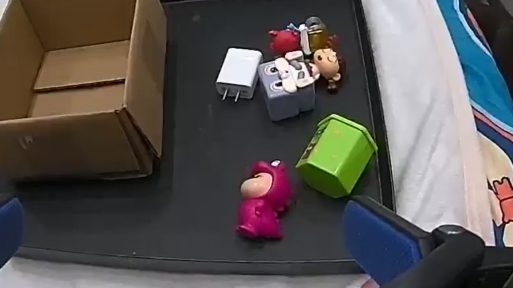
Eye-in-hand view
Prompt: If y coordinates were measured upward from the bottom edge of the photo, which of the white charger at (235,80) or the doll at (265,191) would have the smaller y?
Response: the doll

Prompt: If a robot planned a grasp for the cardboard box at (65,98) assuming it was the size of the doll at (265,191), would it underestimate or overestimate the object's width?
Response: underestimate

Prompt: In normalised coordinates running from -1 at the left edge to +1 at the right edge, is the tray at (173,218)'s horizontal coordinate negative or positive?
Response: negative

